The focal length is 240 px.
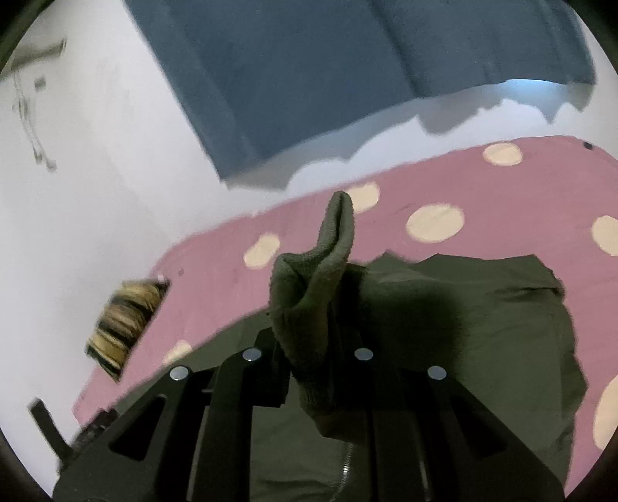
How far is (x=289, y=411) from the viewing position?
0.861 ft

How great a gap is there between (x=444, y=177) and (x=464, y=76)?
0.309 m

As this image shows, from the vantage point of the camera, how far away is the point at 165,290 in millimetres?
715

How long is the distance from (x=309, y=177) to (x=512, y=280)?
70.4cm

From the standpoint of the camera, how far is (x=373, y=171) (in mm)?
739

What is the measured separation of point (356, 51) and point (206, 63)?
420 millimetres

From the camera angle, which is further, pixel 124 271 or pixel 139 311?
pixel 124 271

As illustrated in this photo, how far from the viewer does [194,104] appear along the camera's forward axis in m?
0.596

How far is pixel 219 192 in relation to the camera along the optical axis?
925mm

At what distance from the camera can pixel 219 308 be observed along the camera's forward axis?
496mm

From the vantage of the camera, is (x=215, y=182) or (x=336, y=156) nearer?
(x=336, y=156)

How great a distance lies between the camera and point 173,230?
3.695 feet

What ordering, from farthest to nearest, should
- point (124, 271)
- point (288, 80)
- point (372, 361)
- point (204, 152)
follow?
point (124, 271) > point (204, 152) > point (288, 80) > point (372, 361)

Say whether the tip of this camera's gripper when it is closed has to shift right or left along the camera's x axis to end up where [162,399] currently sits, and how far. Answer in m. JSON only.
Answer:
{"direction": "left", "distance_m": 0.047}

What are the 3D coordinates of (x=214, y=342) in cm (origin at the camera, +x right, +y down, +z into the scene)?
(-18.4, 17.6, 41.3)

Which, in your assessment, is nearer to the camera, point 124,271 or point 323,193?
point 323,193

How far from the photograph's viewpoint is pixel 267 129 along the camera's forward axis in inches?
24.15

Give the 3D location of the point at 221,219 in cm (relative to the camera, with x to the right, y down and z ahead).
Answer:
(-39.1, -14.3, 101.4)

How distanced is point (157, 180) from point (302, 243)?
2.889 ft

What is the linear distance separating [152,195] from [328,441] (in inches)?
48.85

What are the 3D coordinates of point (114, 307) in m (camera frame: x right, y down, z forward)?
(-0.719, 0.208, 0.647)

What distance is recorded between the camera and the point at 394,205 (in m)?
0.454

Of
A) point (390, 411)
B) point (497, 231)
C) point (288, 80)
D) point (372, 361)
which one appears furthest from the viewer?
point (288, 80)

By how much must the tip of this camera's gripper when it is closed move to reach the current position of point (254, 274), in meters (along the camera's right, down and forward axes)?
(-0.124, 0.015, 0.394)

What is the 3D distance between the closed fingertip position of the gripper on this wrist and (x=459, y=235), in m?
0.322

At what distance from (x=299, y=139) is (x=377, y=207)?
316 mm

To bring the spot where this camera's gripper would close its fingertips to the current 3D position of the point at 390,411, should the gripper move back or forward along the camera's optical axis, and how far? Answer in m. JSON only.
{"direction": "back", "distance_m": 0.078}
